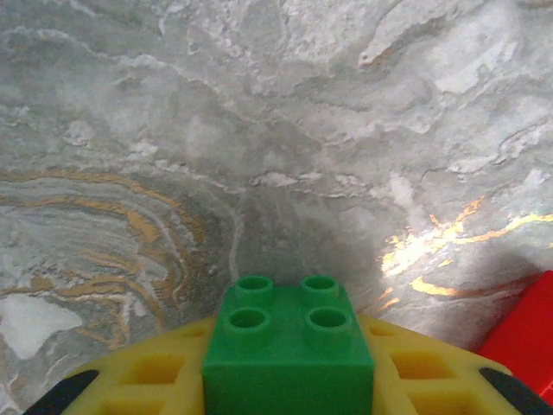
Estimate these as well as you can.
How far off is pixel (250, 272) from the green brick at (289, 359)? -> 31 mm
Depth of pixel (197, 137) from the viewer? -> 82 mm
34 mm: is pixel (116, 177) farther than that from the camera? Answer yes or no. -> yes
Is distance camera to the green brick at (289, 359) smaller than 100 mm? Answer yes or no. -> yes
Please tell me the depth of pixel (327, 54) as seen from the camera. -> 79 mm
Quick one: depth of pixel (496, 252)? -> 93 mm
